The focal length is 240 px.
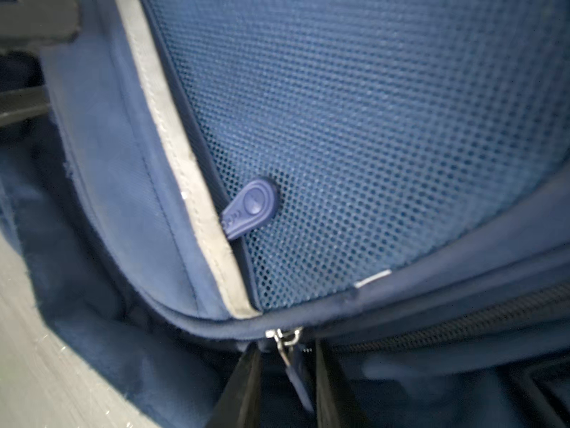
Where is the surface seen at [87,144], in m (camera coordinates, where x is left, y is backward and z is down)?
(0.078, -0.098, -0.026)

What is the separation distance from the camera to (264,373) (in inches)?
3.75

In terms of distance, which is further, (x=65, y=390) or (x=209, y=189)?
(x=65, y=390)

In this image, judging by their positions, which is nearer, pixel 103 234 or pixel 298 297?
pixel 298 297

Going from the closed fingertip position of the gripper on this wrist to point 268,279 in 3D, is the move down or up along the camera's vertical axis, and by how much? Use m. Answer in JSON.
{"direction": "up", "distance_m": 0.032}

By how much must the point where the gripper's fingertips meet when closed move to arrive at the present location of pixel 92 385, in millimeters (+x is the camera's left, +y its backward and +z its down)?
(156, -100, 76)

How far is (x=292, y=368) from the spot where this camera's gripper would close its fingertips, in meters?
0.014

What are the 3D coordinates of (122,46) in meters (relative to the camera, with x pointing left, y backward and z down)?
(0.056, -0.086, -0.054)

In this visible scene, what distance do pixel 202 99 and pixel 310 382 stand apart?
3.77 inches

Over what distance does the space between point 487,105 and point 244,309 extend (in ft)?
0.262

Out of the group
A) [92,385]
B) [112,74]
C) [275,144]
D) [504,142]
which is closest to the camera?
[504,142]

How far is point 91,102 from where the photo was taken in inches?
3.74

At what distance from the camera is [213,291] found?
8.2cm

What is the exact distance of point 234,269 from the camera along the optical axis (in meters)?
0.077

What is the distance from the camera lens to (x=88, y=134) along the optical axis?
3.84 inches

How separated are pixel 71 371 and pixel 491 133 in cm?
30.3

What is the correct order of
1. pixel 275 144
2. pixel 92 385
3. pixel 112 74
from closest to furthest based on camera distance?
pixel 275 144
pixel 112 74
pixel 92 385

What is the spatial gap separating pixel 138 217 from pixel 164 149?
29 mm

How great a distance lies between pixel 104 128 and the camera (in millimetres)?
95

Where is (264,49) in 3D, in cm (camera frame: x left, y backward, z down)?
(0.6, -6.8, -4.3)

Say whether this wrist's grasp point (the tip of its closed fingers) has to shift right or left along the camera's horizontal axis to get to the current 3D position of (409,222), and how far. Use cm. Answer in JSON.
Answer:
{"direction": "right", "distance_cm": 2.5}

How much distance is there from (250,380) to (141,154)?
0.261ft

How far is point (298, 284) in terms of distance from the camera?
7.1 cm

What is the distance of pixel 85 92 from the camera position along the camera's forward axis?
95 millimetres

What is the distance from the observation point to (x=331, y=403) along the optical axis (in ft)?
0.209

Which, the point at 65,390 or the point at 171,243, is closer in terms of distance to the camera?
the point at 171,243
